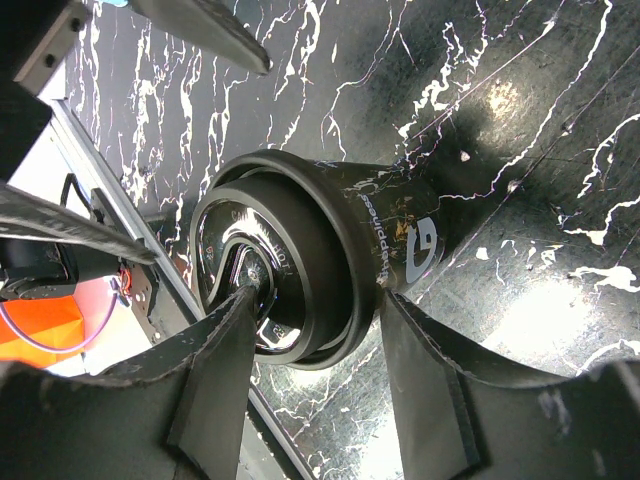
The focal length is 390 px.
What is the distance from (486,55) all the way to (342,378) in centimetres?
22.4

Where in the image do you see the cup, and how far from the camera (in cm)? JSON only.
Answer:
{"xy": [400, 241], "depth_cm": 15.5}

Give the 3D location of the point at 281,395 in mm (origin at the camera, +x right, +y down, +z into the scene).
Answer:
(-38, 135, 348)

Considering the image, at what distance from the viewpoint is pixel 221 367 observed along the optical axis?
3.64 inches

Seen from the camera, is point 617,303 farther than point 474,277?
No

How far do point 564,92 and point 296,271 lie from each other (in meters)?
0.13

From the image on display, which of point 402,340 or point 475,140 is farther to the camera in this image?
point 475,140

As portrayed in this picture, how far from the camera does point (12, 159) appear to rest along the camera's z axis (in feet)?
0.55

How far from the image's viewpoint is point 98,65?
47.6 centimetres

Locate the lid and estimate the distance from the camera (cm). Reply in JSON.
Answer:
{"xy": [291, 214], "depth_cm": 12.8}

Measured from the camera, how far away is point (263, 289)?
0.467 ft

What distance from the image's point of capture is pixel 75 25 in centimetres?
17.3

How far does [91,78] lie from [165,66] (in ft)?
0.68

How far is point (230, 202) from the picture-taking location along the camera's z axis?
0.462 feet

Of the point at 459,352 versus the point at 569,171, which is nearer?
the point at 459,352

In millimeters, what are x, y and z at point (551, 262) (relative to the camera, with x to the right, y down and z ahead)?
(102, 8, 174)

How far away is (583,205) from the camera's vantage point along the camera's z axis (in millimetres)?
161

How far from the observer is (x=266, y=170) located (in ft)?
0.47

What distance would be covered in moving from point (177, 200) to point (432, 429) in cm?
37.9
